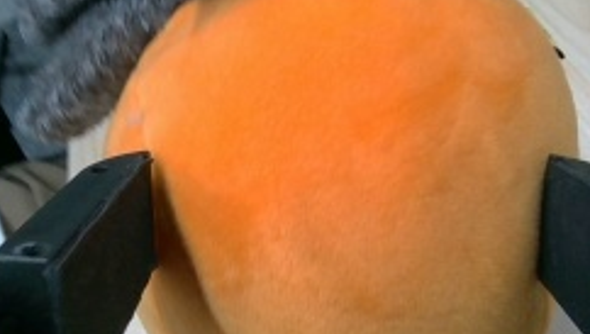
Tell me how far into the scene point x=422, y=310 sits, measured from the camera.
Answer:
Around 3.4 inches.
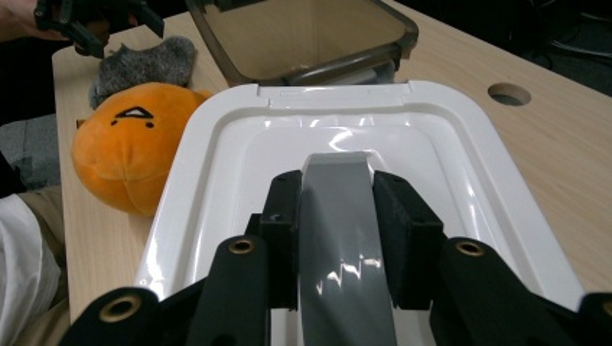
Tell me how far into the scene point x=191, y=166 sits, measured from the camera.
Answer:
Around 6.0 inches.
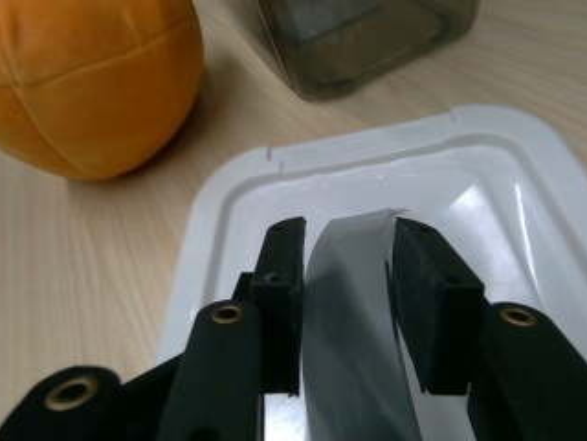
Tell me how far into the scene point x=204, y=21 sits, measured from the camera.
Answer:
Around 13.9 inches.
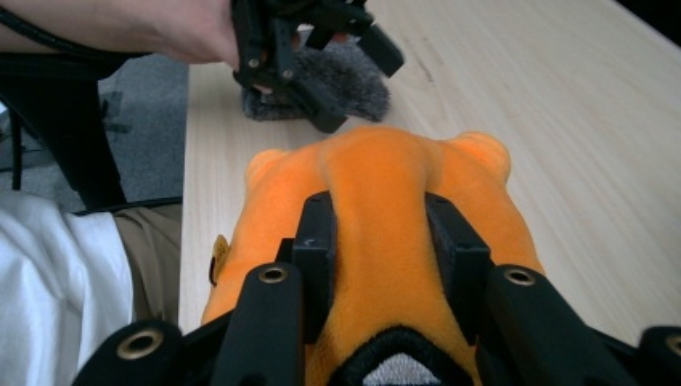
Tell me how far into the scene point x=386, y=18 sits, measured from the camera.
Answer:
Around 18.2 inches.
